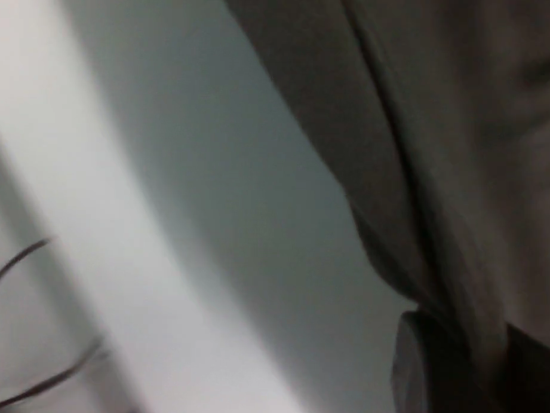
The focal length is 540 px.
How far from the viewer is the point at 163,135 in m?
0.258

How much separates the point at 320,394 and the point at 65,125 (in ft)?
0.582

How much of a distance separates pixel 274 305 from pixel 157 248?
6.3 centimetres

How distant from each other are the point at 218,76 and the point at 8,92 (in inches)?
3.98

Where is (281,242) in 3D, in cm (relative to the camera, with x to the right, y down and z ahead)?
(0.3, 1.8, 26.1)

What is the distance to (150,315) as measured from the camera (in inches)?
10.22

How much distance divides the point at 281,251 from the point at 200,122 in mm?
73

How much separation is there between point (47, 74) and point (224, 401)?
0.177m

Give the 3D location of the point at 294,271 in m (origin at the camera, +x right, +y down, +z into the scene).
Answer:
(0.009, 0.031, 0.261)

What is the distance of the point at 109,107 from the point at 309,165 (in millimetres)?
99

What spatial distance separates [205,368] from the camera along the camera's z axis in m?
0.259

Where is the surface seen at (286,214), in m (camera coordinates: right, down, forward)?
(0.005, 0.004, 0.261)

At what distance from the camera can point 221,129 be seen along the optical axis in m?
0.259

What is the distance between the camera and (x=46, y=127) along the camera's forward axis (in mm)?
257

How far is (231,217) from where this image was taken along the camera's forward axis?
26.0cm

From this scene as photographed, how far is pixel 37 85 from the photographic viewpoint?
25.5cm

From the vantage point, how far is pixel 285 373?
10.21 inches

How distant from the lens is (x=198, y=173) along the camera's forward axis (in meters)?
0.259
